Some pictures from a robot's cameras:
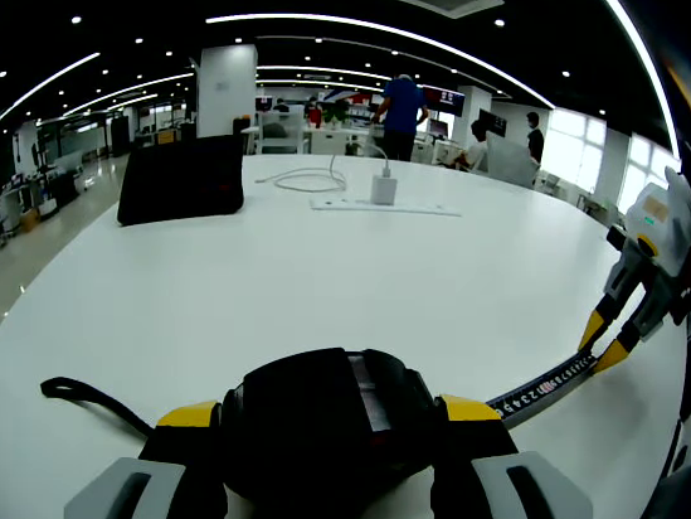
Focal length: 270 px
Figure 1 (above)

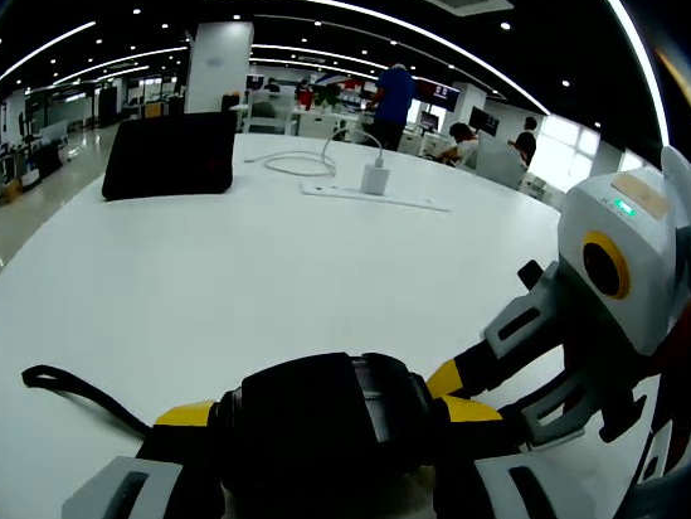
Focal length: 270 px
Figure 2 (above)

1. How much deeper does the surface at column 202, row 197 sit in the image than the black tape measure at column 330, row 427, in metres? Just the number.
0.287
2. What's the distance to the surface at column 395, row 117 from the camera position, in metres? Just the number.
2.555
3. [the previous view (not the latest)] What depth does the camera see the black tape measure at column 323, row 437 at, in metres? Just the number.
0.059
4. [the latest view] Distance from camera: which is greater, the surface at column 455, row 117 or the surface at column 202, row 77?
surface at column 455, row 117
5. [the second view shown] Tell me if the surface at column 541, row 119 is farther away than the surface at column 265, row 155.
Yes.
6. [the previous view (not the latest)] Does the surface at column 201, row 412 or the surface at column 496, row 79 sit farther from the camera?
surface at column 496, row 79
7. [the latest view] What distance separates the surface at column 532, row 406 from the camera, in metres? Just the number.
0.094
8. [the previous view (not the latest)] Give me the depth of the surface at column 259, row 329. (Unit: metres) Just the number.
0.196
